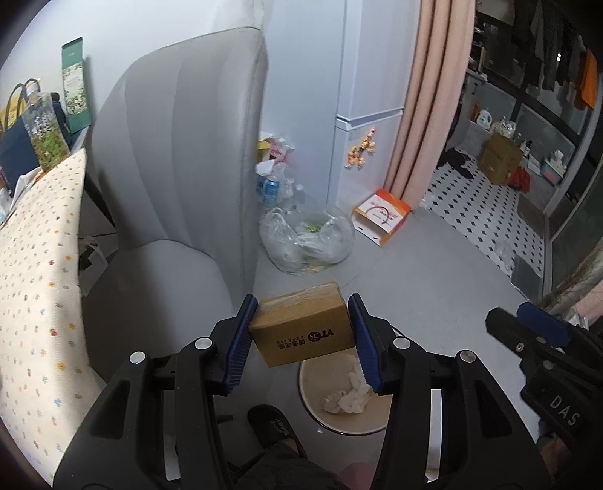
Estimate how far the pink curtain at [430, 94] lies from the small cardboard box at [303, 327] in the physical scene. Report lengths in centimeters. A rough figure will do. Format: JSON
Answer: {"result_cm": 109}
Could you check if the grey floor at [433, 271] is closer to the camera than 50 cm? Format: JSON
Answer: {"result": false}
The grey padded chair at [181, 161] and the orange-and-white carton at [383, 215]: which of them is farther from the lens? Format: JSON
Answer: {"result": "orange-and-white carton"}
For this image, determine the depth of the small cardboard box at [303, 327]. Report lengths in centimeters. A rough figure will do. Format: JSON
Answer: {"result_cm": 10}
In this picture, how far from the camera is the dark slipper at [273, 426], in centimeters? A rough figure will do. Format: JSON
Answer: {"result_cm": 56}
